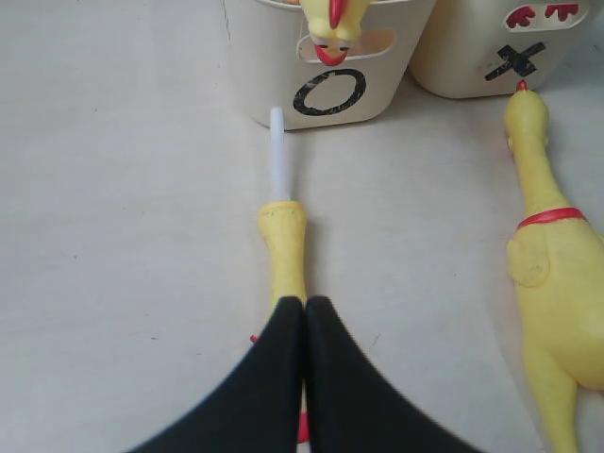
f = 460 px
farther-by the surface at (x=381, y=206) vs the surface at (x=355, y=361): 32.8 cm
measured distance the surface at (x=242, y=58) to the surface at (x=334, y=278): 19.7 cm
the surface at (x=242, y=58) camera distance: 38.6 cm
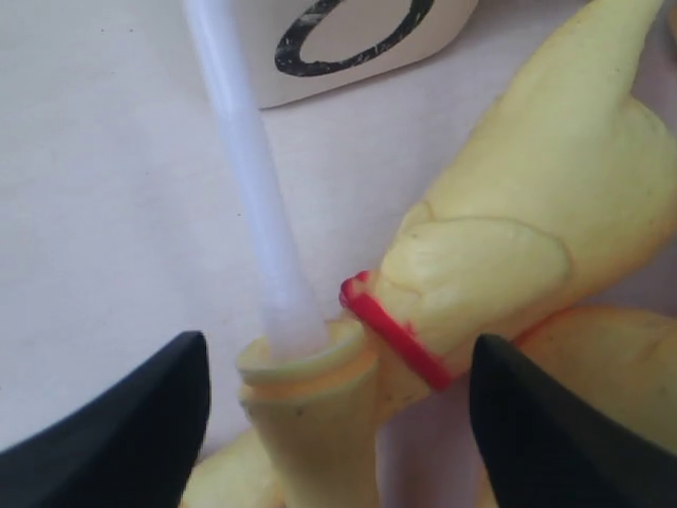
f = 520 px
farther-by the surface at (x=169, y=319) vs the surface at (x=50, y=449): 14.1 cm
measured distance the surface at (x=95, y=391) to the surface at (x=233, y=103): 12.5 cm
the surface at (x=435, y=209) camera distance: 16.7 cm
